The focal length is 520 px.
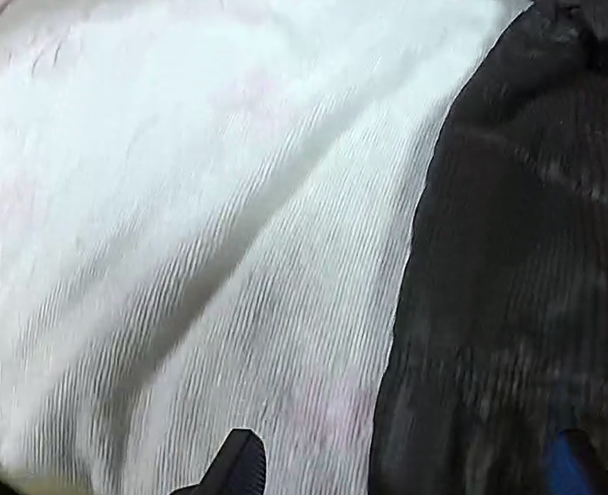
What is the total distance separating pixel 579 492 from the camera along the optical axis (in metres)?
0.079

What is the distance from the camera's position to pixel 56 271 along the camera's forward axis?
7.75 inches

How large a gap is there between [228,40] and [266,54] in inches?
1.22

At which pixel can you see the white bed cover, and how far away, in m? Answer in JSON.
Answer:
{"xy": [149, 189], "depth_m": 0.215}

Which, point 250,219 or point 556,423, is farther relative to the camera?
point 250,219

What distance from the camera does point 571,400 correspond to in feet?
0.439

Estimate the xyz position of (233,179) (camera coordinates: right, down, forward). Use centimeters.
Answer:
(-3.0, -2.8, 21.3)

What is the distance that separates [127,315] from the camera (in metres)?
0.181

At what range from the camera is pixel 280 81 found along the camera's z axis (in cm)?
25.4

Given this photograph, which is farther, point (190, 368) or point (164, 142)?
point (164, 142)

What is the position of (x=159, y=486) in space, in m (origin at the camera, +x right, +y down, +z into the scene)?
(-0.052, 0.078, 0.159)

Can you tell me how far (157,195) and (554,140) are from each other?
0.530 feet

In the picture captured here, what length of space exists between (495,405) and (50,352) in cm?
15.7

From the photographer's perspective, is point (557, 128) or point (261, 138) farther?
point (261, 138)

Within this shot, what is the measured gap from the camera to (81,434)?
0.164 metres

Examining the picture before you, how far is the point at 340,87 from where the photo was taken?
24.9 centimetres

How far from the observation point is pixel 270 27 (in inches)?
11.45

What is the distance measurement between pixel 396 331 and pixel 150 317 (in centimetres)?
8.7
